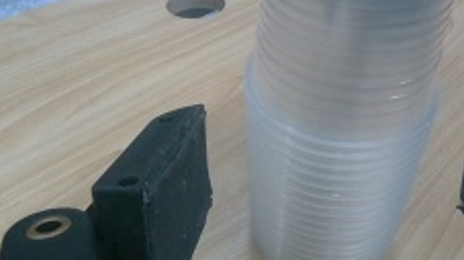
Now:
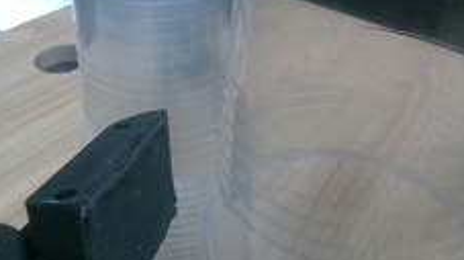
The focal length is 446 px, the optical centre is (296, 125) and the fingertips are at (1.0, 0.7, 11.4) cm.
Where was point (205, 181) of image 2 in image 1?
[384, 143]
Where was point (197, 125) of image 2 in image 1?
[386, 76]
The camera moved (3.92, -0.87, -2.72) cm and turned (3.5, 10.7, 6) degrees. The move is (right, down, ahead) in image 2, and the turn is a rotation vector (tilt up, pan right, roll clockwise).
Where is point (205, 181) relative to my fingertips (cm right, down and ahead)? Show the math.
Match in image 1: (384, 143)
Lens distortion: small
With the camera's turn undone = (384, 143) rotated by (-3.5, -10.7, -6) degrees = (303, 165)
Disparity in x = 303 − 205 = 98 px
Pixels from centre = 303 − 296 = 7 px
Depth = (focal length × move right − pixels from centre × move ahead) ÷ disparity = (446 × 3.92 − 7 × (-2.72)) ÷ 98 = (1748.32 − (-19.04)) ÷ 98 = 1767.36 ÷ 98 = 18.0 cm
Right of the camera = (x − centre x) × depth ÷ focal length = (205 − 296) × 18.0 ÷ 446 = -3.7 cm
Down from the camera = (y − centre y) × depth ÷ focal length = (181 − 125) × 18.0 ÷ 446 = 2.3 cm
From the fingertips = (right, down, depth) − fingertips = (-3.7, 2.3, 18.0) − (1.0, 0.7, 11.4) = (-4.7, 1.6, 6.6) cm
Between the fingers? no
